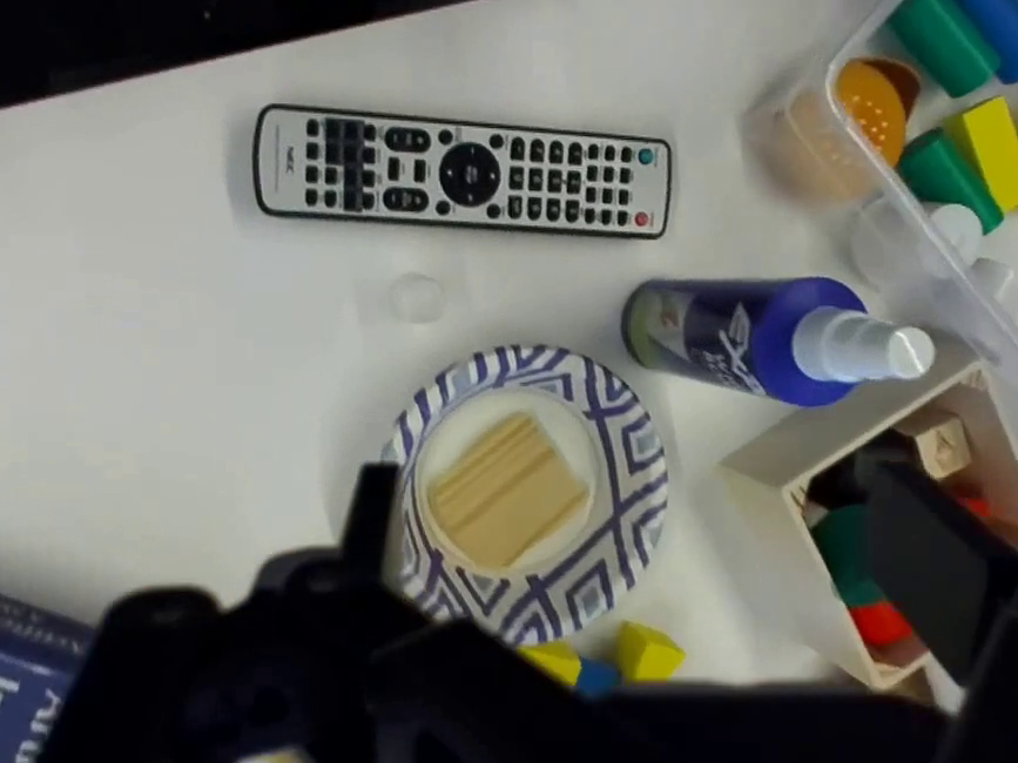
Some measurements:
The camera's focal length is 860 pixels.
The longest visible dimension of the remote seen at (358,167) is 8.2 inches.
